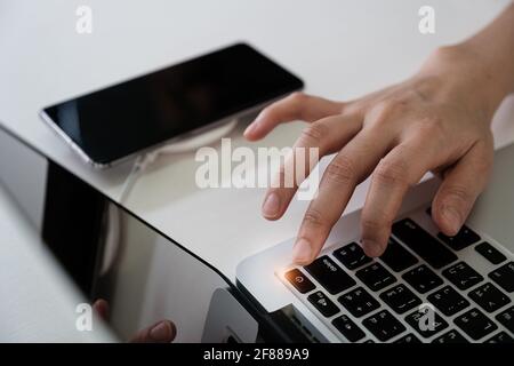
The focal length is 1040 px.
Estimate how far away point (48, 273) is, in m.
0.515
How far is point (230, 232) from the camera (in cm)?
54.6
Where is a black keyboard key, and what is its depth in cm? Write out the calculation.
Location: (423, 244)
Edge pixels: (395, 223), (451, 262)
Apparent span = sqrt((451 - 395)^2 + (262 - 223)^2) = 68 px
Real span: about 3.4 cm
Distance from the camera = focal length * real span / apparent span = 1040 * 3.4 / 68 = 52.0 cm
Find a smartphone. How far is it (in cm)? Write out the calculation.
Location: (168, 103)
Edge pixels: (61, 135), (291, 73)
Apparent span = sqrt((291 - 61)^2 + (135 - 73)^2) = 238 px
Real span: about 13.5 cm
Distance from the camera = focal length * real span / apparent span = 1040 * 13.5 / 238 = 59.0 cm
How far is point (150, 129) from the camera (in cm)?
57.1
